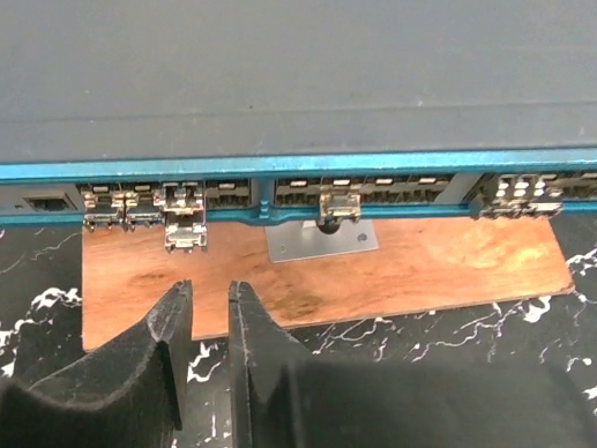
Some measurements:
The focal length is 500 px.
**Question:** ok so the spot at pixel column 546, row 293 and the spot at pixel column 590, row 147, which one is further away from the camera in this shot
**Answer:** The spot at pixel column 546, row 293.

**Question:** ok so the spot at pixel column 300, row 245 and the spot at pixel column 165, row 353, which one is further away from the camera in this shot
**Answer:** The spot at pixel column 300, row 245.

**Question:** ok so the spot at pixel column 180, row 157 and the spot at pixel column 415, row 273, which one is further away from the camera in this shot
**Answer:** The spot at pixel column 415, row 273.

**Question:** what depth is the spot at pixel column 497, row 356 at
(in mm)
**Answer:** Roughly 456 mm.

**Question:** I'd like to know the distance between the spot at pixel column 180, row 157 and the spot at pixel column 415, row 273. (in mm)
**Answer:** Roughly 355 mm.

